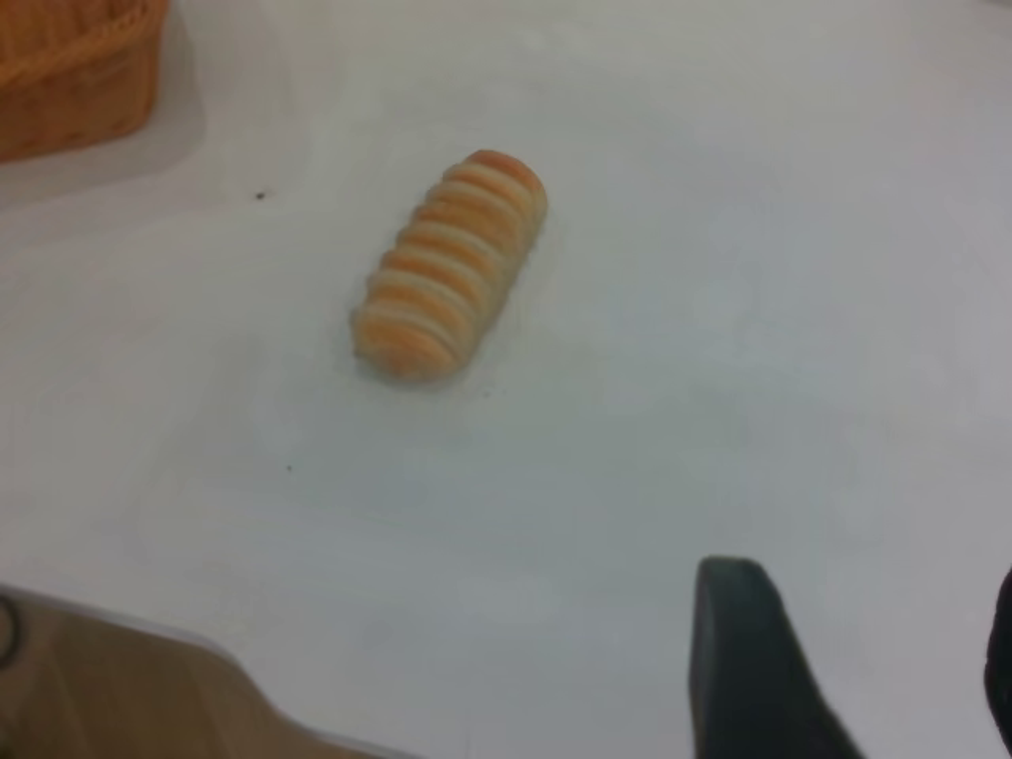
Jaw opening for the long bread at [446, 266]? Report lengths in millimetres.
64 mm

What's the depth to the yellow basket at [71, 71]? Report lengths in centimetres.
49 cm

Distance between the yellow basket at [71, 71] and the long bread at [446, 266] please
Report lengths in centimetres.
21 cm

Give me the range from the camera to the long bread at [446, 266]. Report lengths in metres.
0.48 m

